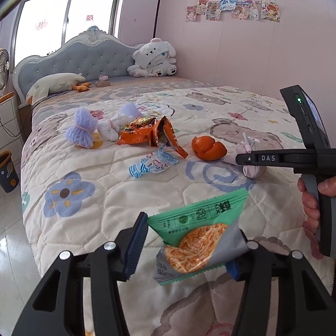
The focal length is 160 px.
measured depth of the quilted cartoon-print bed at (x=98, y=212) (m) ... 0.161
further back: point (x=180, y=55) or point (x=176, y=128) ... point (x=180, y=55)
closer one (point (x=173, y=155), point (x=131, y=290)) ... point (x=131, y=290)
estimated depth of point (x=178, y=136) (m) ... 0.350
point (x=180, y=55) to the quilted cartoon-print bed at (x=98, y=212) dist (m) ... 2.341
estimated 3D distance, point (x=173, y=155) to point (x=131, y=290) (m) ... 0.215
point (x=185, y=66) depth value (m) ... 1.860
